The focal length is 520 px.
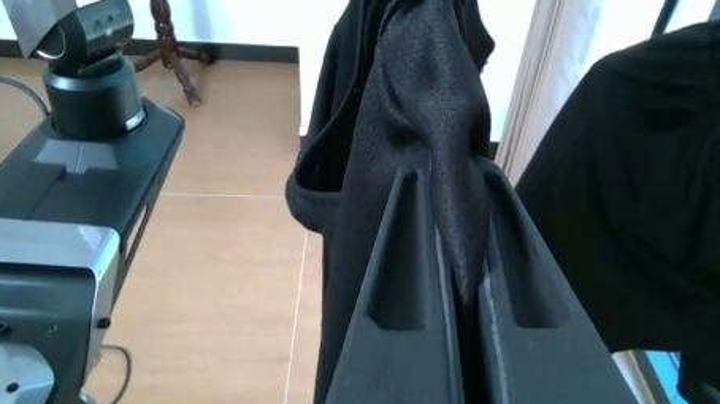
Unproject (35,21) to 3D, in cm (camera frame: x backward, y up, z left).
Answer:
(-45.1, 15.1, 26.8)

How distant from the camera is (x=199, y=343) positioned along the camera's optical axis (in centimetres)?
123.1

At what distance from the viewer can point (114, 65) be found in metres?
0.518

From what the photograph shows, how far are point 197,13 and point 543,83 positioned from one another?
144.6 cm

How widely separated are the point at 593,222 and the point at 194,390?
3.072ft

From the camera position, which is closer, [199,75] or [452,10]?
[452,10]

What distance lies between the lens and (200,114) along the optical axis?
2034 millimetres

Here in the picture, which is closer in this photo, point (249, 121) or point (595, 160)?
point (595, 160)

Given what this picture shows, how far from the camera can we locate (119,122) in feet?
1.760

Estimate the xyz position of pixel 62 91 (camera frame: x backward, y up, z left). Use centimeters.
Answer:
(-50.4, 10.4, 27.5)

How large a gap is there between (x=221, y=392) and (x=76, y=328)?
0.781 m

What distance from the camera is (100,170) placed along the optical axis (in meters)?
0.509

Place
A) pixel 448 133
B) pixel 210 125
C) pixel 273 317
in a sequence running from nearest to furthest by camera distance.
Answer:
pixel 448 133 → pixel 273 317 → pixel 210 125

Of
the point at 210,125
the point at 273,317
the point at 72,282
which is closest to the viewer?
the point at 72,282

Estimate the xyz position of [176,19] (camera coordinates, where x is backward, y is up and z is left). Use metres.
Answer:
(-2.211, 0.765, 0.755)

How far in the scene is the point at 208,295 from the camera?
1342mm

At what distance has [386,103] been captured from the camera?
5.18 inches

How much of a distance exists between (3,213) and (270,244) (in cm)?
103.4

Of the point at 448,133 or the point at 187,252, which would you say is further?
the point at 187,252

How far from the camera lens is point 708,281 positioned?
0.461m

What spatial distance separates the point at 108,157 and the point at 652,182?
0.527 meters

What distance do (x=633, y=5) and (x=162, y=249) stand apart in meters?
1.398

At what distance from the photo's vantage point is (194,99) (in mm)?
2063
